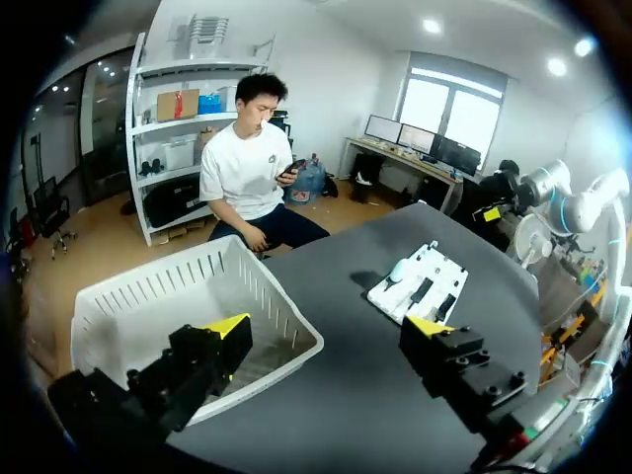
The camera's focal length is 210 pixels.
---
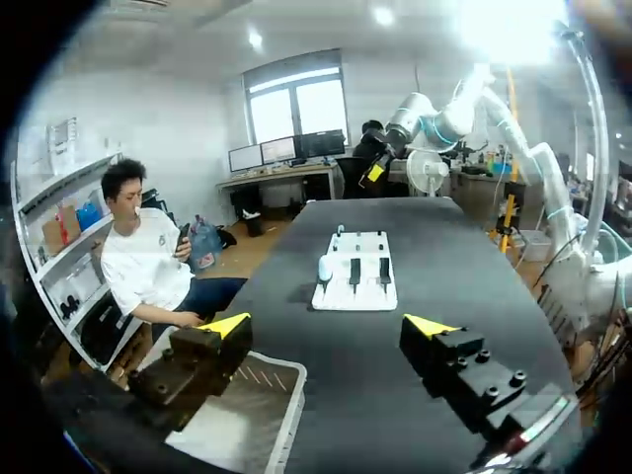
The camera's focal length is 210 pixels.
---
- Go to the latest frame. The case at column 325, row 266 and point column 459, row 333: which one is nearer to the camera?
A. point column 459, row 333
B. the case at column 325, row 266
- A
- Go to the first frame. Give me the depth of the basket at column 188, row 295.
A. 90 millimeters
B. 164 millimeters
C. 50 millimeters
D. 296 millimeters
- D
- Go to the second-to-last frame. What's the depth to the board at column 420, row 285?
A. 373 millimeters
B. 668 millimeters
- A
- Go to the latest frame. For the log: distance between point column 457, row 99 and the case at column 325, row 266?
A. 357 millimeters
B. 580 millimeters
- B
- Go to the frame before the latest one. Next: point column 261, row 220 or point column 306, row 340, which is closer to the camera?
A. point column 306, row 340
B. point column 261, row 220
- A
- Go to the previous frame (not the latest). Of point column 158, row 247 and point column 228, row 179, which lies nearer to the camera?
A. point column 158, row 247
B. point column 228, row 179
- B
